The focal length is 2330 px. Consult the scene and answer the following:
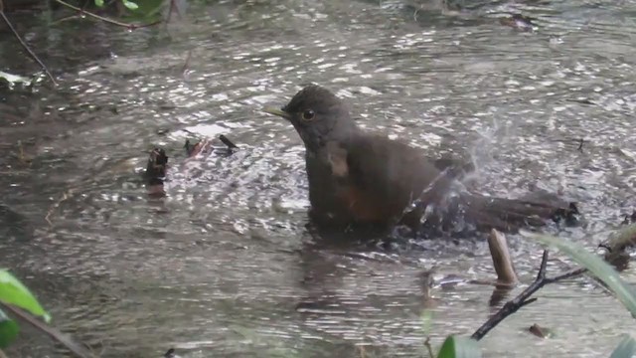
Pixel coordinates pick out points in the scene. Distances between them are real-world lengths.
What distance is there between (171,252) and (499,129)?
2747 millimetres

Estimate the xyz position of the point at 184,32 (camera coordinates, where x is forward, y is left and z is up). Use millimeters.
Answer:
(12664, 725, 795)

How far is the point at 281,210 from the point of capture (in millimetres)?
8344

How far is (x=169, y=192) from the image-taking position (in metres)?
8.54

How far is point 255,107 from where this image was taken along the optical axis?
33.9 ft

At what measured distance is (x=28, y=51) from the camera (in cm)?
937

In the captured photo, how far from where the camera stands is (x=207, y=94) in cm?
1062

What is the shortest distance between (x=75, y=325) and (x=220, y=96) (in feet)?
15.3

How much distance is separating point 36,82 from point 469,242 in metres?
3.61

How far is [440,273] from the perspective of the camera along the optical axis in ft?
23.1

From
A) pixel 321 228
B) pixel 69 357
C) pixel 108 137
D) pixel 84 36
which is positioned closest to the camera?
pixel 69 357

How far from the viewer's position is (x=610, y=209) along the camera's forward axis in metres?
8.27

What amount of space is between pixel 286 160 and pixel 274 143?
0.33 metres

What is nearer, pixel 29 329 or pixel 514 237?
pixel 29 329

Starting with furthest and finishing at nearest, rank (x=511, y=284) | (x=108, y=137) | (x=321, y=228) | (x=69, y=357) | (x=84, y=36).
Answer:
(x=84, y=36), (x=108, y=137), (x=321, y=228), (x=511, y=284), (x=69, y=357)

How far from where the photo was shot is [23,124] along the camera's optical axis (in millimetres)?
9766

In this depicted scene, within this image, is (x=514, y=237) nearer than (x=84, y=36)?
Yes

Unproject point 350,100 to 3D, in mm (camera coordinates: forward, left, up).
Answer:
(10484, -145, 350)

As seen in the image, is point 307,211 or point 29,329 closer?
point 29,329

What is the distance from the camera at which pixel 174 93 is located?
1063 cm

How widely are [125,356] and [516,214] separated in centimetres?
277

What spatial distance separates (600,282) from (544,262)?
185 mm

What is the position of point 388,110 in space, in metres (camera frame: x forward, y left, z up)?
(10.20, -0.31, 0.30)
